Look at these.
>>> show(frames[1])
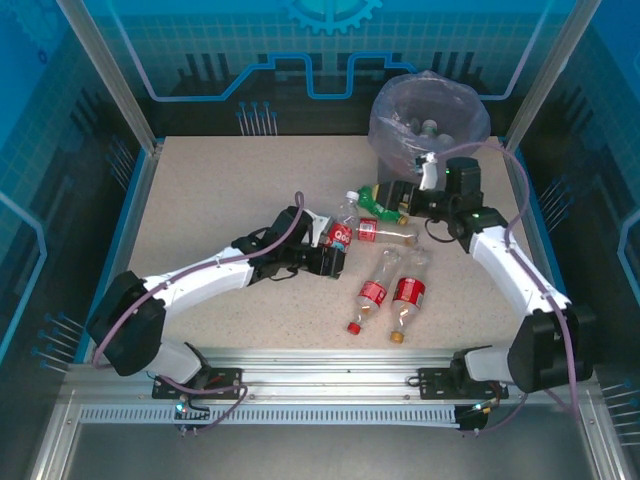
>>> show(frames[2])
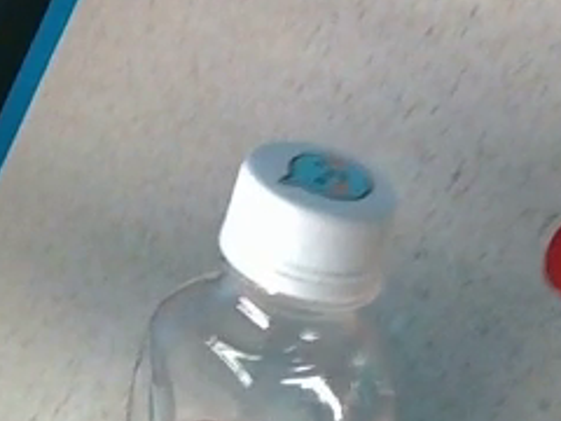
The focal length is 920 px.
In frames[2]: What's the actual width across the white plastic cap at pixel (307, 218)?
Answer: The white plastic cap at pixel (307, 218): about 1.2 inches.
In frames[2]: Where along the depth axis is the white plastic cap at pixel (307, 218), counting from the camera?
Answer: 6.6 inches or so.
